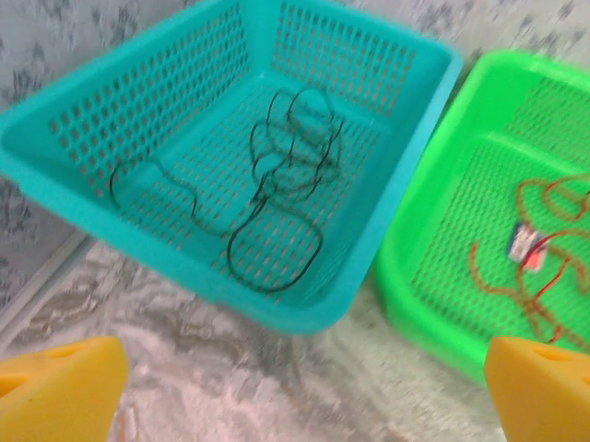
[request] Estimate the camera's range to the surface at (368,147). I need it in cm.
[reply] 41.8cm
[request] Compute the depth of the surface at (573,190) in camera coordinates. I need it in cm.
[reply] 40.9cm
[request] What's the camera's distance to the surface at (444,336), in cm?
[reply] 19.7cm
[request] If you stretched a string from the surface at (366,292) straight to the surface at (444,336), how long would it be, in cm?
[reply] 11.8cm
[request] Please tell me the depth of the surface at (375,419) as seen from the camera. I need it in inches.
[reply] 10.1in
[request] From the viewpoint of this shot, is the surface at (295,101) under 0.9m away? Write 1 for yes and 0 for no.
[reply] 1
